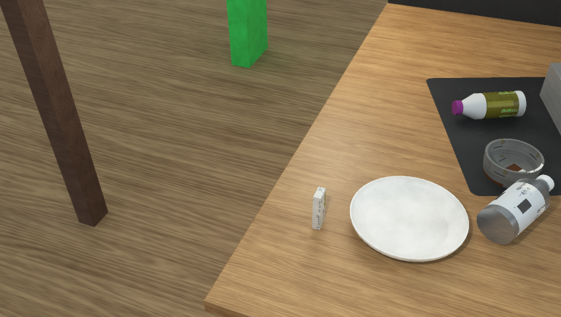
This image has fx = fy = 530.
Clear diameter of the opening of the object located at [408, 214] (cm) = 18.8 cm
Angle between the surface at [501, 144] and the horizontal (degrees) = 86°
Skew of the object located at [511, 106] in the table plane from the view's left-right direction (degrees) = 5°
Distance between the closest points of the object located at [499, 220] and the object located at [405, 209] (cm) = 1.3 cm
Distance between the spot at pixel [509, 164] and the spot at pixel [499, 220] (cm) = 20.9 cm
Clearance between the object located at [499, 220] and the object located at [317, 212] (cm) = 24.6 cm
